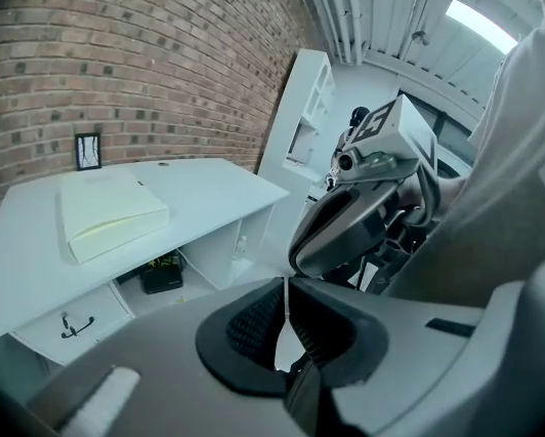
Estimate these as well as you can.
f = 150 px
Could you tell me how far apart the spot at [245, 262] and the spot at [383, 138] really are in metres? No need to be exact.
Answer: 1.2 meters
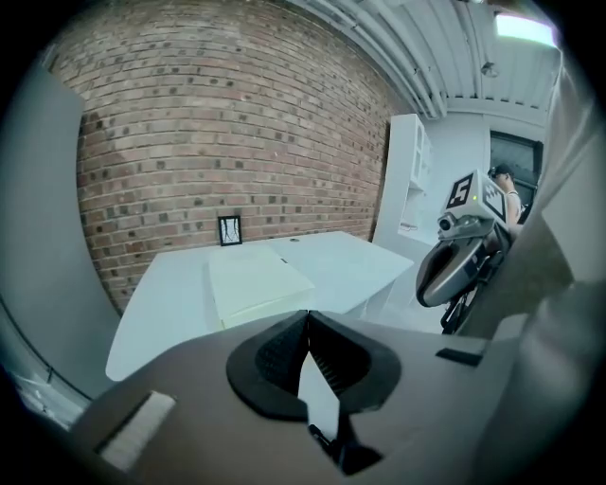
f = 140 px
Could you tell me how far apart the spot at [372, 157] and the spot at [199, 292] really are in metres? No need to be exact.
Answer: 1.5 meters
